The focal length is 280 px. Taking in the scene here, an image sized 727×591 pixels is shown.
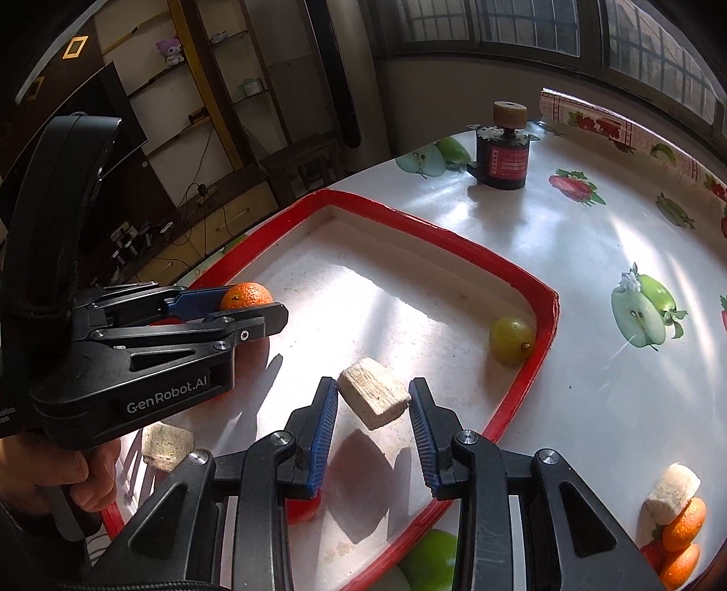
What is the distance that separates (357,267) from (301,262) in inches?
1.88

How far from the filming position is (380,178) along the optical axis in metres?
0.258

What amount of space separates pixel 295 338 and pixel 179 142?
6.421 ft

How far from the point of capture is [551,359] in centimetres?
14.1

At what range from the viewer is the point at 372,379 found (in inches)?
4.47

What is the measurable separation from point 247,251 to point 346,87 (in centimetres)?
168.1

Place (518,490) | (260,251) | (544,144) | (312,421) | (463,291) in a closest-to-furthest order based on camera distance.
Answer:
(518,490) → (312,421) → (463,291) → (260,251) → (544,144)

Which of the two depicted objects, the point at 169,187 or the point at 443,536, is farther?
the point at 169,187

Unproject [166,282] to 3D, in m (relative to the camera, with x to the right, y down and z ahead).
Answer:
(-1.248, -0.191, 1.379)

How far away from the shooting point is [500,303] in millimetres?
161

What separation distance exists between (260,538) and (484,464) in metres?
0.058

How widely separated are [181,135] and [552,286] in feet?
6.707

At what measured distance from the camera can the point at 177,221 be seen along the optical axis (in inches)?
54.09

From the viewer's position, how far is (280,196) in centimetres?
150.2

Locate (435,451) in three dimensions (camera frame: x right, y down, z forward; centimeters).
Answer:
(1.9, 4.0, 7.3)

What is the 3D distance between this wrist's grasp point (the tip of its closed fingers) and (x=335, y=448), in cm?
3.7

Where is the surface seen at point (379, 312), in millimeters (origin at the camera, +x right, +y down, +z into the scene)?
(6, 0, 174)

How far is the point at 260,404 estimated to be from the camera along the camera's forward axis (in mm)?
148

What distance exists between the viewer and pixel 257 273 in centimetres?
21.2

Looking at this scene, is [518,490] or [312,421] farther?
[312,421]

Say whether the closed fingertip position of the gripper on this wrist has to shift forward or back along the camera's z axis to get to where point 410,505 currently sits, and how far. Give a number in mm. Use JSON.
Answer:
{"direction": "back", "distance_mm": 21}

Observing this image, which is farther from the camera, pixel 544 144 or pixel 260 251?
pixel 544 144

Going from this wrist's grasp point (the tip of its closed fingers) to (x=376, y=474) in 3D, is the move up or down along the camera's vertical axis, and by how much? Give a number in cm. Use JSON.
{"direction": "down", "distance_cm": 4.2}

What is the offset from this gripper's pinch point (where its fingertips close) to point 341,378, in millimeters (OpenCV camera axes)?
(-14, -8, -10)

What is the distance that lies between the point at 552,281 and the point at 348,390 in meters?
0.163

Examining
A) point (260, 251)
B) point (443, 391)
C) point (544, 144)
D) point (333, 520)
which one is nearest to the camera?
point (333, 520)

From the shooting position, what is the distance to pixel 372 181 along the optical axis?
0.256 m
